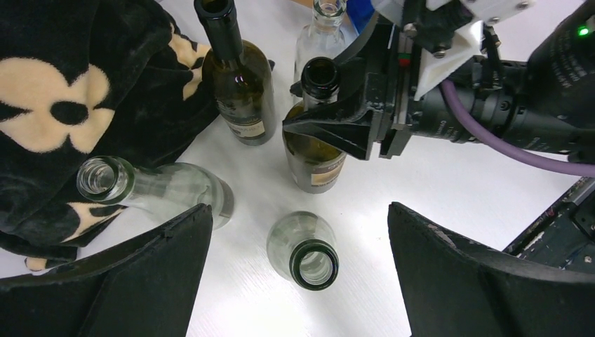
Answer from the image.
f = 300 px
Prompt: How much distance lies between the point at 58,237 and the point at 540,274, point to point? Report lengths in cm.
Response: 51.6 cm.

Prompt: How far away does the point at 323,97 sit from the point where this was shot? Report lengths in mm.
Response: 221 mm.

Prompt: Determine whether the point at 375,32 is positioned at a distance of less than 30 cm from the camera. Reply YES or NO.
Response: YES.

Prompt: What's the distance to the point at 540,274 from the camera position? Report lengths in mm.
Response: 64 mm.

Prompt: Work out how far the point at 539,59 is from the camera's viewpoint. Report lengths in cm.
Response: 15.7 cm.

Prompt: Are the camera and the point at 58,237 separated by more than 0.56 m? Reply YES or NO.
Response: NO.

